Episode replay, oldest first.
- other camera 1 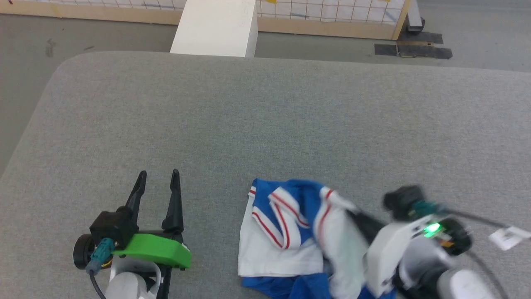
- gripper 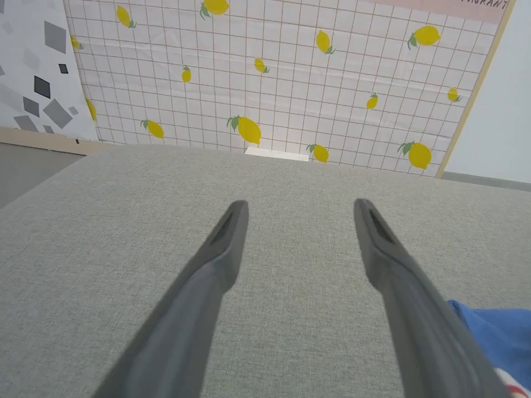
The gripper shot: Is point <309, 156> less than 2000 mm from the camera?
Yes.
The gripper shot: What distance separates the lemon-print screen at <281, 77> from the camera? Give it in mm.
808 mm.
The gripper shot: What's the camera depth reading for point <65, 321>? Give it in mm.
196 mm.
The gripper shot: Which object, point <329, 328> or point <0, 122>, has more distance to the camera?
Point <0, 122>.
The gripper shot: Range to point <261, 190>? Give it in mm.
334 mm.
